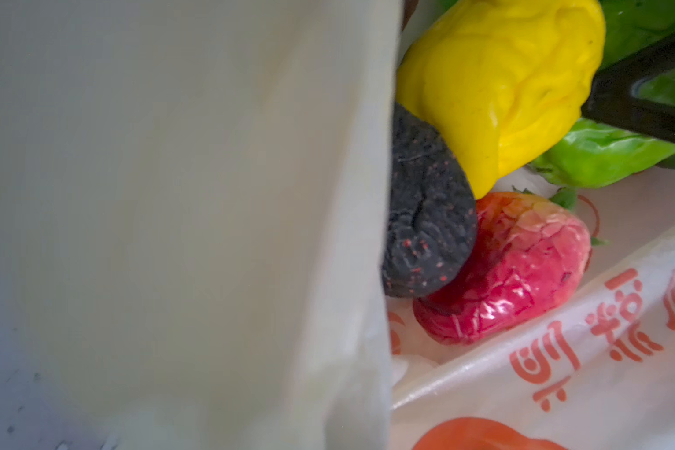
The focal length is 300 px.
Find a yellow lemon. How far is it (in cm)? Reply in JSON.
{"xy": [503, 71], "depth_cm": 9.0}
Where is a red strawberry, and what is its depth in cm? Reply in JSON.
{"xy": [512, 277], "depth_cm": 10.1}
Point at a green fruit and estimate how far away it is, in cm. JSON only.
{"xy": [603, 153], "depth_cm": 13.4}
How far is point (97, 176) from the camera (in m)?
0.108
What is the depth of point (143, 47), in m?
0.114
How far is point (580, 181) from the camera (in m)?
0.143
